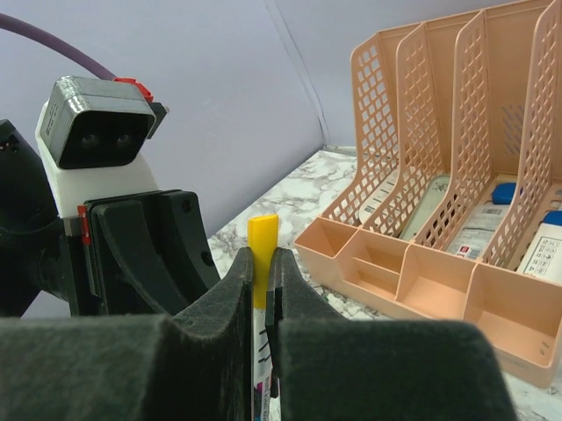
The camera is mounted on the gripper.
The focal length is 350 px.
### Out of the surface at (515,115) and the surface at (99,304), which is closer in?
The surface at (99,304), I think.

### what depth is the surface at (129,27) at
Give it in meters.
Estimated at 0.629 m.

### Camera-to-surface at (179,139) range? Give it in meters.
0.734 m or so.

### Tell me which of the surface at (142,265) and the surface at (345,299) is more distant from the lens.
I think the surface at (345,299).

### Any idea how far the surface at (515,115) is from the surface at (486,303)? Give it in meters.
0.272 m

### The surface at (345,299) to the surface at (179,139), how far? Give it in meters.
0.477 m

### What's the z-distance of the surface at (486,303) from the camera? Give it in meters.
About 0.404 m.

### how far the surface at (99,304) from the surface at (142,265)
Give it in meters.
My estimate is 0.038 m.

